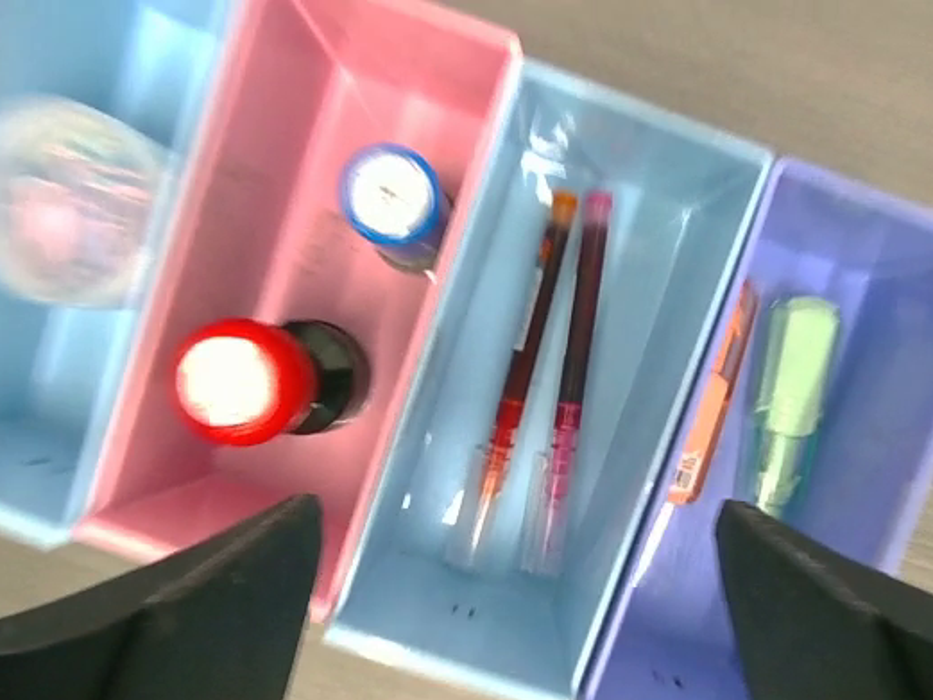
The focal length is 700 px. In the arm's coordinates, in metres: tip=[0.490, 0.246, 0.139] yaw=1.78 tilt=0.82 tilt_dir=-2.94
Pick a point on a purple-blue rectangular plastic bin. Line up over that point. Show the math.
Purple-blue rectangular plastic bin: pixel (928, 412)
Spot straight below the gripper: (517, 461)
Gap right in the image ≈ 0.122 m
Gap up in the image ≈ 0.020 m
Image right, in the arm's axes = (cos(yaw), sin(yaw)) = (cos(1.78), sin(1.78)) = (-0.208, 0.978)
Image up, in the arm's axes = (-sin(yaw), cos(yaw)) = (-0.978, -0.208)
Move = gap right × image right + gap up × image up = 0.122 × (-0.208, 0.978) + 0.020 × (-0.978, -0.208) = (-0.045, 0.115) m
New position = tip + move = (0.490, 0.246) + (-0.045, 0.115) = (0.445, 0.361) m
Length of the move = √((-0.045)² + 0.115²) = 0.123 m
Lined up before the move (within 0.02 m)? 0.123 ≥ 0.02, so no
